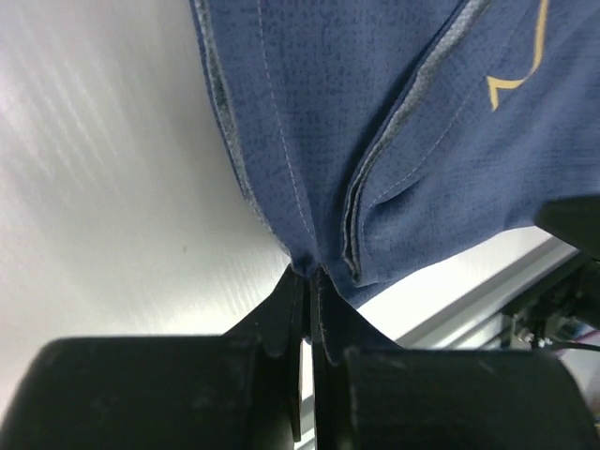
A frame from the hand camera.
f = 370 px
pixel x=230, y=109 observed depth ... 11.6 cm
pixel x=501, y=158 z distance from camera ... 19.8 cm
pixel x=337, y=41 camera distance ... 12.7 cm
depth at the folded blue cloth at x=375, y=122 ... 15.0 cm
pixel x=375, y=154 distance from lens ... 15.2 cm
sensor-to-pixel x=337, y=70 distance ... 13.1 cm
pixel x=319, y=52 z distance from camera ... 12.6 cm
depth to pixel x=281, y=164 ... 12.7 cm
